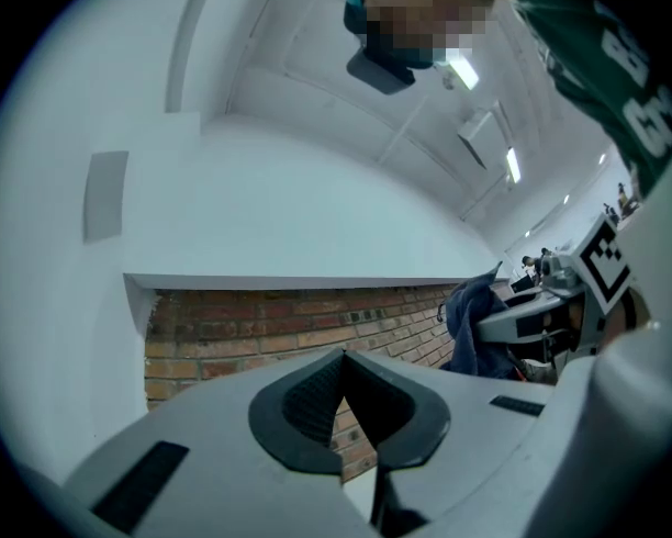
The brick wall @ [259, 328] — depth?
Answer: Close to 19.1 in.
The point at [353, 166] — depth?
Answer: Close to 50.0 in.
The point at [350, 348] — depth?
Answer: Close to 22.9 in.
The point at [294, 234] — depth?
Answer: Close to 21.5 in.
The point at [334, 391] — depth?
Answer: Close to 3.7 in.
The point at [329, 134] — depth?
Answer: Close to 61.5 in.
